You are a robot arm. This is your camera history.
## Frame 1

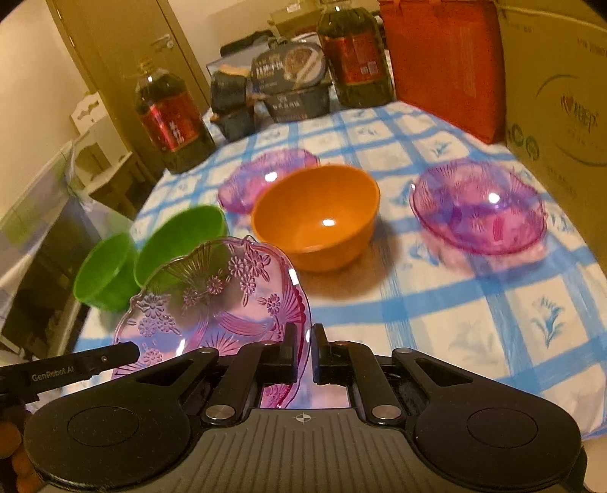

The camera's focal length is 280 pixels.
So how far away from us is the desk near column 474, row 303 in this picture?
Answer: about 256mm
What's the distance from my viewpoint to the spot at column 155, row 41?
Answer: about 1319mm
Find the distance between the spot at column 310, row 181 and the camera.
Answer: about 363mm
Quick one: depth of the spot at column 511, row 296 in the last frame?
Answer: about 244mm
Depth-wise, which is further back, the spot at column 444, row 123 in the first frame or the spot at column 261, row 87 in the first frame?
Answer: the spot at column 261, row 87 in the first frame
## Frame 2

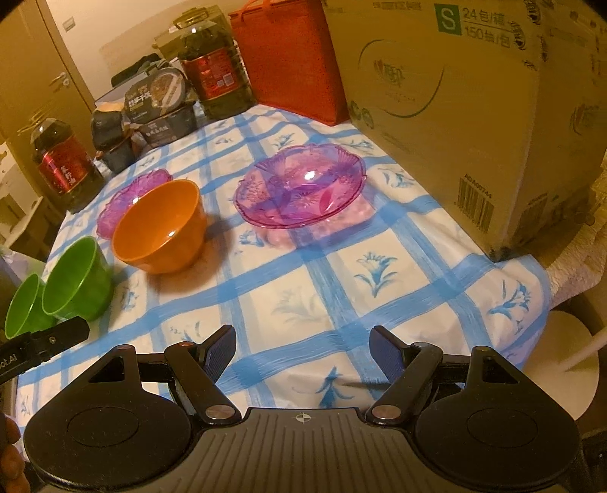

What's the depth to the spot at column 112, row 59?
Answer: about 1178mm
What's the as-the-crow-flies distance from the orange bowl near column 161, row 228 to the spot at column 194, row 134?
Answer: about 409mm
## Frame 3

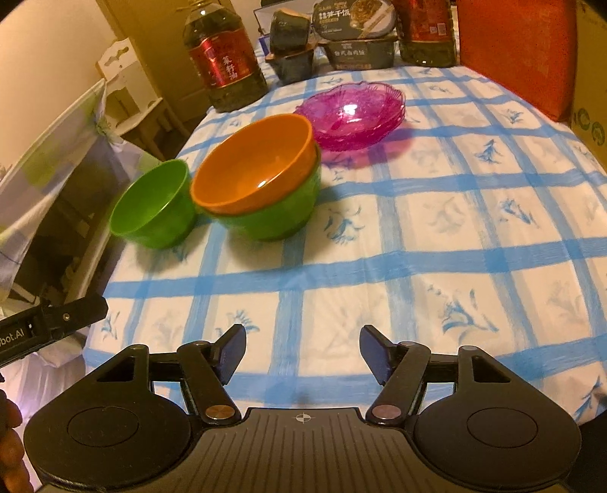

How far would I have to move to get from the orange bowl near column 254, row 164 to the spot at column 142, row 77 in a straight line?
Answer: about 1633mm
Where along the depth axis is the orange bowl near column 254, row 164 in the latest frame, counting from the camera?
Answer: about 351mm
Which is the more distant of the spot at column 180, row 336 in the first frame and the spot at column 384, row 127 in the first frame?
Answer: the spot at column 384, row 127 in the first frame
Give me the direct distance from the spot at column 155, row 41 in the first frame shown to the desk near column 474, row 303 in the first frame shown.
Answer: about 2259mm
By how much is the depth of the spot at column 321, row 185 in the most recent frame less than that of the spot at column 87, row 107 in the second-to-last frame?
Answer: 982mm
